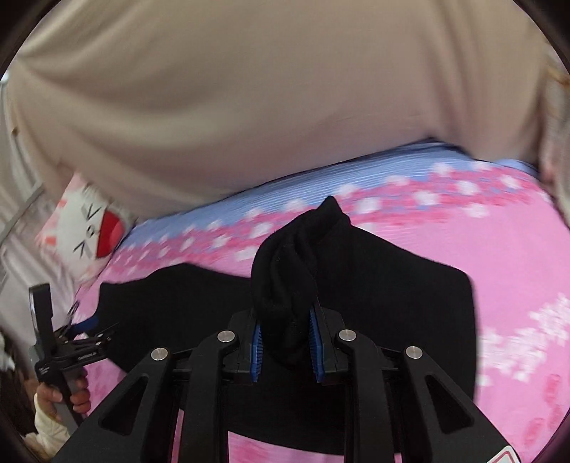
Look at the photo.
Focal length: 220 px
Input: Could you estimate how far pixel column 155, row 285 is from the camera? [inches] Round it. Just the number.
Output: 14
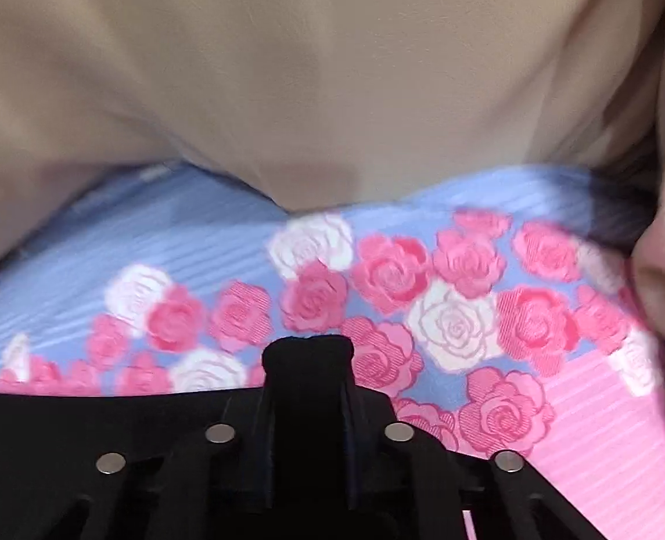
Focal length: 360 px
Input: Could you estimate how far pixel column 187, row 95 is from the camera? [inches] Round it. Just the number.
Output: 5
